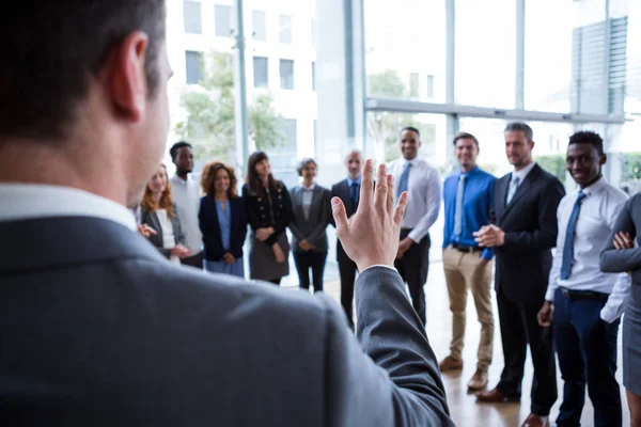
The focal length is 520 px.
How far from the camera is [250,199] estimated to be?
15.7 feet

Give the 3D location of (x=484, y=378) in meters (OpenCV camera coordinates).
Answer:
(1.13, 1.14, 3.61)

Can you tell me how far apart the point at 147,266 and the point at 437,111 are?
7755 millimetres

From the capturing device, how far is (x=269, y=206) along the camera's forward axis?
4824 mm

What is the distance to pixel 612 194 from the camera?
9.00 ft

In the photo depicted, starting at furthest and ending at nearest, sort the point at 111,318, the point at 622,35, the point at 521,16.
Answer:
the point at 521,16 → the point at 622,35 → the point at 111,318

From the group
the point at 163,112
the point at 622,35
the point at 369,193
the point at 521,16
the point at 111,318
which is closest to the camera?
the point at 111,318

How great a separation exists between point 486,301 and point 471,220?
24.1 inches

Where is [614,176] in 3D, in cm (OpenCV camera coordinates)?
(321, -40, 570)

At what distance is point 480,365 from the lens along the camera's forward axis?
3.66 m

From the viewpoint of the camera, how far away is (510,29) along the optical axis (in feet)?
26.7

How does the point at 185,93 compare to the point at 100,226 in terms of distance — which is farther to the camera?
the point at 185,93

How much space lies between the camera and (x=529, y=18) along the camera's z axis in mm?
7828

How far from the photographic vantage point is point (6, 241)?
0.42m

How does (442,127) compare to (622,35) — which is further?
(442,127)

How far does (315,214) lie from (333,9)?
3.58m

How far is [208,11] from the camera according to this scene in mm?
6219

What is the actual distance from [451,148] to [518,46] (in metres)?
1.89

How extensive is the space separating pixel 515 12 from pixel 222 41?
4635 mm

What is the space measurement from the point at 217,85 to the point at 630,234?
499 centimetres

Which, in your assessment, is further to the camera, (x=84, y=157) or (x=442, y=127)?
(x=442, y=127)

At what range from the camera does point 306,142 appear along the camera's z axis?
23.9 feet

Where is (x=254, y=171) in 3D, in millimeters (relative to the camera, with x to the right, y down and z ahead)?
(-612, -393, 4867)
